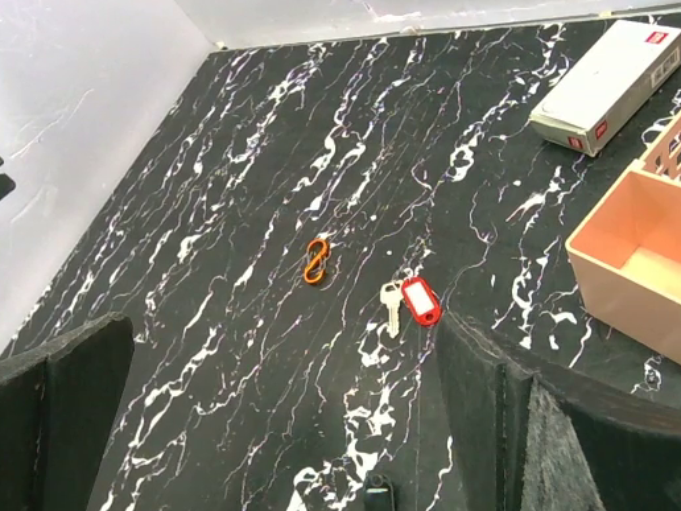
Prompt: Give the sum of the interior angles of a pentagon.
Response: 540 degrees

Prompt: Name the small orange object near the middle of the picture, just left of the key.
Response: A figure-eight-shaped clip

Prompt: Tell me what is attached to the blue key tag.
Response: The key tag is red, not blue, and a key is attached to it.

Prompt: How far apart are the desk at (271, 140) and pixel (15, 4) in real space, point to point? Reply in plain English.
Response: The segment joining the desk at (271, 140) and pixel (15, 4) has a length of 0.412m.

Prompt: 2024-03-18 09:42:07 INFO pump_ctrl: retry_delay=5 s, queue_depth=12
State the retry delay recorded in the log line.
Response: 5 s

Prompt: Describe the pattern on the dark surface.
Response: White marble-like veins

